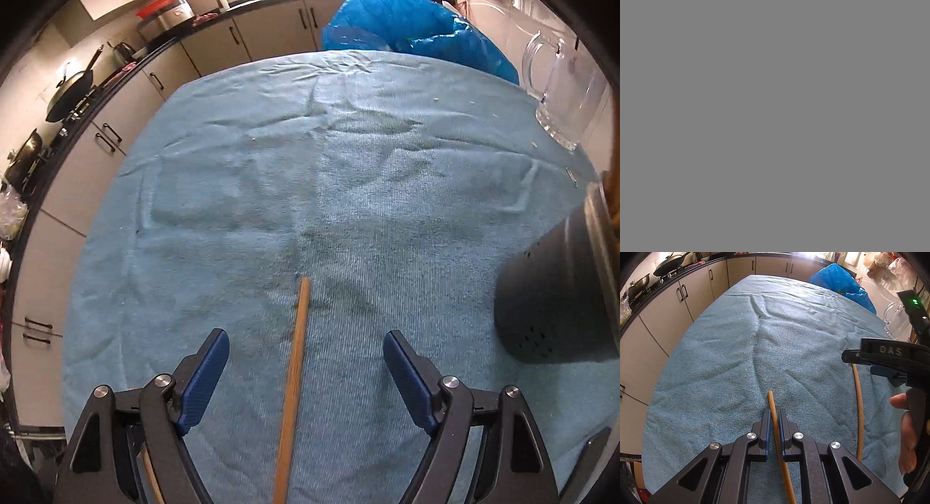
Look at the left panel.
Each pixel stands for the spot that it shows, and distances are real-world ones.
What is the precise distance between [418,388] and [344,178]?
0.455ft

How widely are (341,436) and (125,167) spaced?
38.7 cm

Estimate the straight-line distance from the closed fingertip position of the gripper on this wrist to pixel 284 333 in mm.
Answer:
13

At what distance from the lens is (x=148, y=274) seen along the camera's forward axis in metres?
0.168

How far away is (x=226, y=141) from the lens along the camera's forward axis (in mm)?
200

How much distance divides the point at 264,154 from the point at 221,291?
0.118 m

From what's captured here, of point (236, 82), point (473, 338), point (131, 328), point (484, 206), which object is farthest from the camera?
point (236, 82)

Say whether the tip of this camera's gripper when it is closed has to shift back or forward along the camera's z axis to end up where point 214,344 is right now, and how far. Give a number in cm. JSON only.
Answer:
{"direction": "back", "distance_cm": 3.1}

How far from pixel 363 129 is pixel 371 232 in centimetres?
10.1

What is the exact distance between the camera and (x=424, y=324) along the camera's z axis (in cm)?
11.8

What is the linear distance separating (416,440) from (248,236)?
0.167 metres

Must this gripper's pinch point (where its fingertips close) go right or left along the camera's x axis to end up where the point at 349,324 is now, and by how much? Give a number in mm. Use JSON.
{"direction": "right", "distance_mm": 23}

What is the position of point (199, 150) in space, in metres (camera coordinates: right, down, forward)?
(-0.109, -0.122, 0.206)

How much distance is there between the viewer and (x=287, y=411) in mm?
114

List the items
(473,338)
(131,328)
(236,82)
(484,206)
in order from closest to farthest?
(473,338), (484,206), (131,328), (236,82)

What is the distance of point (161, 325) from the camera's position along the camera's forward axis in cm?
15.0

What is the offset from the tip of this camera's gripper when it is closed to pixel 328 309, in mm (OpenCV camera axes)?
(12, -14, 3)

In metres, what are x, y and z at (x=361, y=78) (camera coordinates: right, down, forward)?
(0.064, -0.216, 0.200)

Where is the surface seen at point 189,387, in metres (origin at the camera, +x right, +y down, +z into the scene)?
(-0.041, 0.042, 0.069)

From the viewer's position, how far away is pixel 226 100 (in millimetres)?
234

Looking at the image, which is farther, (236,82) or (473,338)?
(236,82)

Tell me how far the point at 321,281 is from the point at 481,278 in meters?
0.101

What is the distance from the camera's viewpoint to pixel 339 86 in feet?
0.656

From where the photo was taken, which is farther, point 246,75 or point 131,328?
point 246,75

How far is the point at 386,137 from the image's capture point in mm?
164

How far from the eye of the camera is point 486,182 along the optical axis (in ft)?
0.443

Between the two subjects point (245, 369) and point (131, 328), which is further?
point (131, 328)
